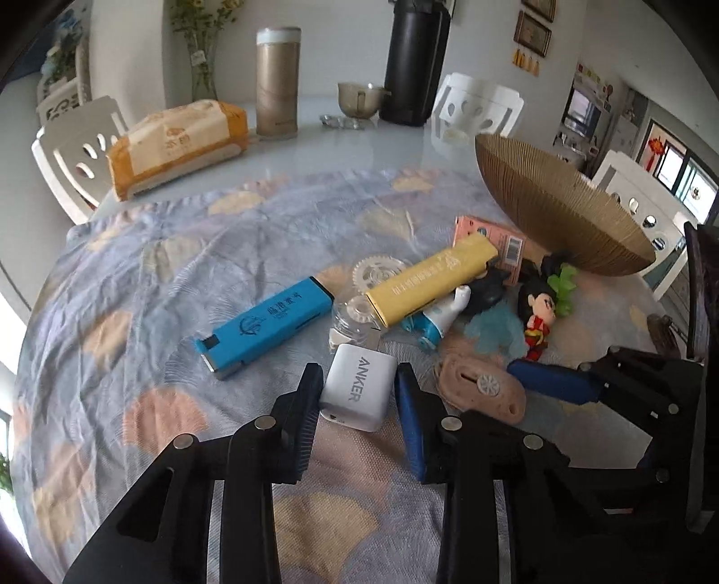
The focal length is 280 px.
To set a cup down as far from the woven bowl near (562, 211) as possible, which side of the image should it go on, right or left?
left
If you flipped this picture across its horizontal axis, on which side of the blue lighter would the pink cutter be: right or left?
right
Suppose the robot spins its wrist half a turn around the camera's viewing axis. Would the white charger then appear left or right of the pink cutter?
right
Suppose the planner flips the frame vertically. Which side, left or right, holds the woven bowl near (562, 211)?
right
